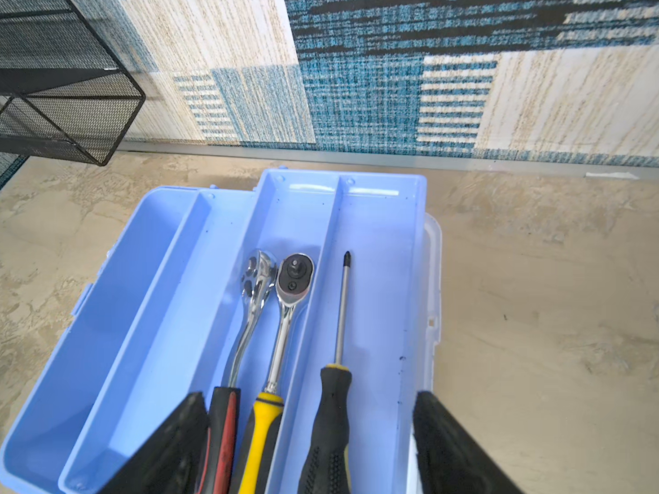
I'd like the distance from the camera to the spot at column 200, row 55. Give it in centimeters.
The camera is 37.8 centimeters from the spot at column 200, row 55.

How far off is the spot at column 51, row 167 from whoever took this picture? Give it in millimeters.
The spot at column 51, row 167 sits about 530 millimeters away.

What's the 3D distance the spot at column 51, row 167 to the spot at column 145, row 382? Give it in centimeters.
That's roughly 53.8 centimeters.

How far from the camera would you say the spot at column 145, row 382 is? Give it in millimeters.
231 millimeters or so.

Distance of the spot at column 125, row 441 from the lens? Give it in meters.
0.214 meters, roughly.

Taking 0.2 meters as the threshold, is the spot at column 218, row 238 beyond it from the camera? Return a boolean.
true

